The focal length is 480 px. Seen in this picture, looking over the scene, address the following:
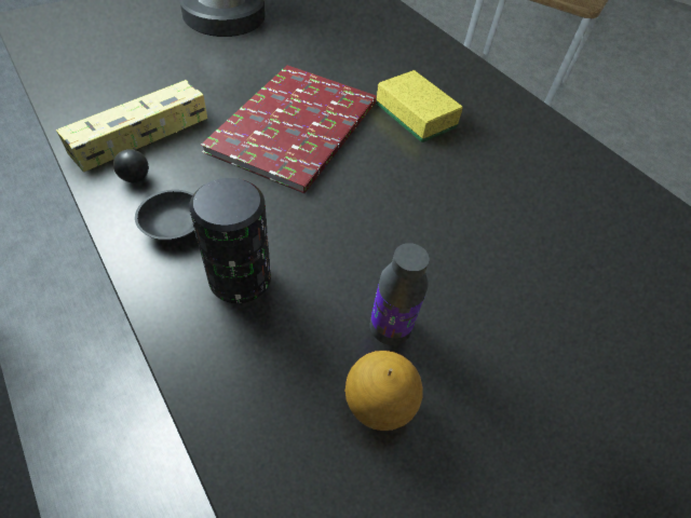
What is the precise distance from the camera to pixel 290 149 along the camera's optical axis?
2.098 ft

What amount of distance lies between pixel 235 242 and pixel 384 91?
0.397m

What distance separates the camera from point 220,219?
0.412 metres

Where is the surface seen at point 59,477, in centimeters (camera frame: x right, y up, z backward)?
(-62.2, -47.6, -104.9)

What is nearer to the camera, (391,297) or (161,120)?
(391,297)

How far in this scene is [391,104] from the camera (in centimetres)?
70.7

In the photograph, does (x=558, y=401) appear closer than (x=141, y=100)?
Yes

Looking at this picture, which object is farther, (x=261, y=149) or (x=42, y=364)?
(x=42, y=364)

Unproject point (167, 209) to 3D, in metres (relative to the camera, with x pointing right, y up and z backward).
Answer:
(-0.210, 0.058, -0.570)

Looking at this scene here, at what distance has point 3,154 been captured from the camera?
64.51 inches

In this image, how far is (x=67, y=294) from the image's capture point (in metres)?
1.328

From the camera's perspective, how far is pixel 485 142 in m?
0.700

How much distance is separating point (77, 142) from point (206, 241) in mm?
279

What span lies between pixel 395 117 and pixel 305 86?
146mm

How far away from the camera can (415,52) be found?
841 mm

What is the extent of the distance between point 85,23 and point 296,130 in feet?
1.510

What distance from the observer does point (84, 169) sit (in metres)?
0.601

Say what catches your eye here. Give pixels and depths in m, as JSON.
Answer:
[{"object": "ball", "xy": [131, 165], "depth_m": 0.570}, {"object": "bottle", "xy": [400, 295], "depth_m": 0.420}, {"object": "box", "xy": [133, 124], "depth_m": 0.609}, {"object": "book", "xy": [290, 127], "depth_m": 0.667}]
